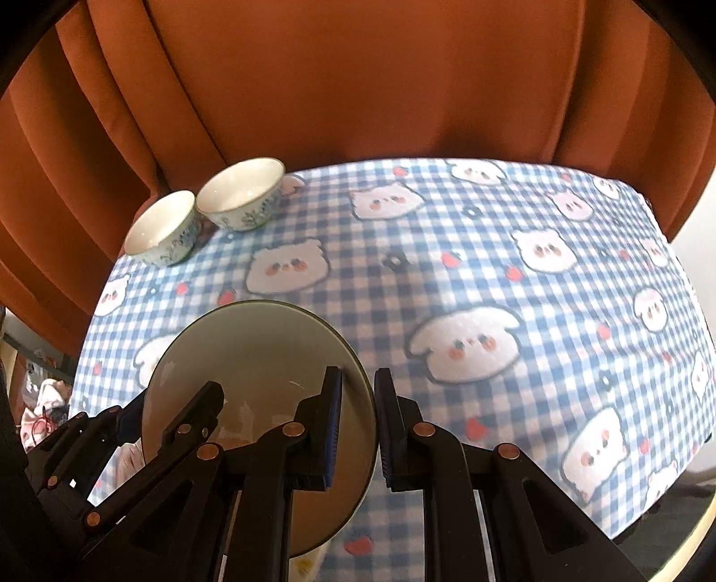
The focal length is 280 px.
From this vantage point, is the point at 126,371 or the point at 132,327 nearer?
the point at 126,371

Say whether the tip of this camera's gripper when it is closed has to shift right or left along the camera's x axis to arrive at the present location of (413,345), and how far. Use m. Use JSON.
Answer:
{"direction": "right", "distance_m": 0.052}

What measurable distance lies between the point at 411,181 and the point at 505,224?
0.154 metres

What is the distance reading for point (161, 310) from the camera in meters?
0.296

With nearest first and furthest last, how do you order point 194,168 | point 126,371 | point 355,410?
point 355,410, point 126,371, point 194,168

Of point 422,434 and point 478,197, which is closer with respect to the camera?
point 422,434

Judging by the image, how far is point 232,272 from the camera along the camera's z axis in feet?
1.028

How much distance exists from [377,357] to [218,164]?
1.308 ft

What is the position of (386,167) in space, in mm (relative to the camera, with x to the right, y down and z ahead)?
(49, -223, 399)

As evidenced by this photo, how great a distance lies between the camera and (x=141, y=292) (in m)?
0.319

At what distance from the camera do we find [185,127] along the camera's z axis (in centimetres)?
28.9

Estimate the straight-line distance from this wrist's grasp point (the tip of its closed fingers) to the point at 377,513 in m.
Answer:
0.136

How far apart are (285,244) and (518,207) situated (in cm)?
33.9

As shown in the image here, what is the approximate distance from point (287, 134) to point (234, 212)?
0.589ft

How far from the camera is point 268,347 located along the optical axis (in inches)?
5.23

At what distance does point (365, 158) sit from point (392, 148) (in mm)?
48

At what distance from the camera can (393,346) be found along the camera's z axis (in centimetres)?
25.0

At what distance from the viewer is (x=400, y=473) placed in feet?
0.208

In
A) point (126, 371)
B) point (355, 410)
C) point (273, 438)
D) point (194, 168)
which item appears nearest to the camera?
point (273, 438)

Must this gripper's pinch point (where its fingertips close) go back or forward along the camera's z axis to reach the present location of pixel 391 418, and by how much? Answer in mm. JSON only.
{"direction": "back", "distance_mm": 45}

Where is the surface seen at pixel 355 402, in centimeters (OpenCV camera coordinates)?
(0.0, 3.7, 10.4)

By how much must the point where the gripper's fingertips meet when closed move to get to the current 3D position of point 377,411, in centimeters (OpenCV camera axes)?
(0.7, 0.2, -3.3)

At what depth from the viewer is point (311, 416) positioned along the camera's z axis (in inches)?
3.36

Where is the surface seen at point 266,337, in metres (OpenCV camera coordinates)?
(-0.044, 0.015, 0.131)

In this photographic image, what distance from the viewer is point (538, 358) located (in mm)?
227

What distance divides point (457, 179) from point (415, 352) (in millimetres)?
295

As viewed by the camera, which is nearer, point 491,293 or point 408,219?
point 491,293
